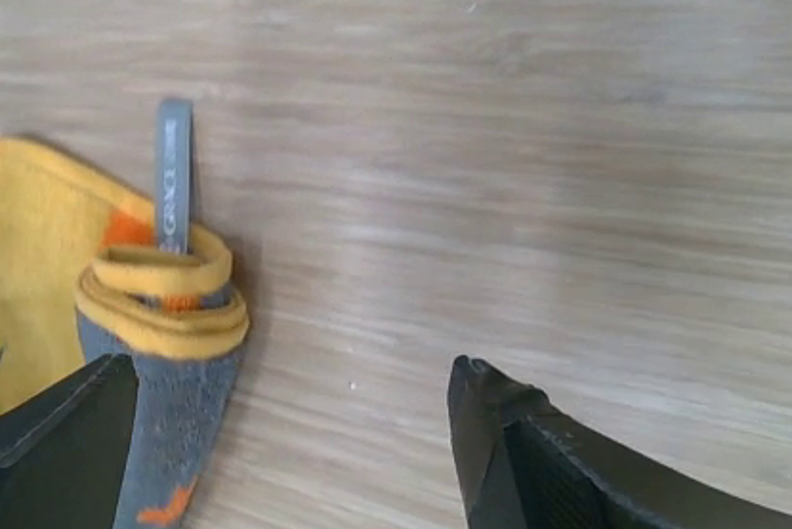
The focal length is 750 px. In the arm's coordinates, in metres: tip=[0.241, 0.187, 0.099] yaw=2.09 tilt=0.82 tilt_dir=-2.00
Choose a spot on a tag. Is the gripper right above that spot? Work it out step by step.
Tag: at (174, 119)
Where the gripper would land: (450, 286)
Gap right in the picture ≈ -0.100 m
Gap up in the picture ≈ 0.046 m
Picture right, in the arm's axes = (cos(yaw), sin(yaw)) = (cos(2.09), sin(2.09)) = (-0.496, 0.868)
Picture up, in the arm's axes = (-sin(yaw), cos(yaw)) = (-0.868, -0.496)
Move = gap right × picture right + gap up × picture up = -0.100 × (-0.496, 0.868) + 0.046 × (-0.868, -0.496) = (0.010, -0.110) m
Goal = tip + move = (0.241, 0.187) + (0.010, -0.110) = (0.251, 0.077) m
Length of the move = √(0.010² + (-0.110)²) = 0.110 m
Lined up (within 0.02 m)? 0.110 ≥ 0.02, so no
